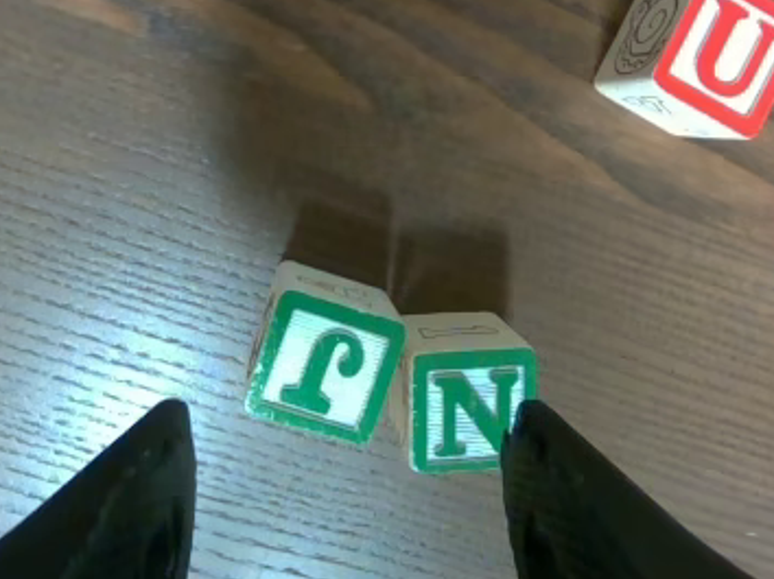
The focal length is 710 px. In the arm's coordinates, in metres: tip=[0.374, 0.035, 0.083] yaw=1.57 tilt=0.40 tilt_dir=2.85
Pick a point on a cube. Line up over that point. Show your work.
Cube: at (326, 352)
Where the gripper would land: (304, 324)
Offset right in the image ≈ 0.005 m
Offset up in the image ≈ -0.007 m
Image right, in the arm's axes = (cos(yaw), sin(yaw)) = (cos(1.57), sin(1.57)) = (0.001, 1.000)
Image up, in the arm's axes = (-sin(yaw), cos(yaw)) = (-1.000, 0.001)
Move = offset right * image right + offset up * image up = 0.005 * (0.001, 1.000) + (-0.007) * (-1.000, 0.001) = (0.007, 0.005) m
New position = tip + move = (0.374, 0.035) + (0.007, 0.005) = (0.381, 0.040) m
Length of the move = sqrt(0.007^2 + 0.005^2) = 0.009 m
Already lined up (within 0.02 m)? 0.009 < 0.02, so yes
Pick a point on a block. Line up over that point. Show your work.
Block: at (696, 71)
Where the gripper would land: (304, 324)
Offset right in the image ≈ 0.089 m
Offset up in the image ≈ 0.057 m
Image right, in the arm's axes = (cos(yaw), sin(yaw)) = (cos(1.57), sin(1.57)) = (0.001, 1.000)
Image up, in the arm's axes = (-sin(yaw), cos(yaw)) = (-1.000, 0.001)
Move = offset right * image right + offset up * image up = 0.089 * (0.001, 1.000) + 0.057 * (-1.000, 0.001) = (-0.057, 0.089) m
New position = tip + move = (0.374, 0.035) + (-0.057, 0.089) = (0.317, 0.124) m
Length of the move = sqrt((-0.057)^2 + 0.089^2) = 0.106 m
Already lined up (within 0.02 m)? 0.106 >= 0.02, so no
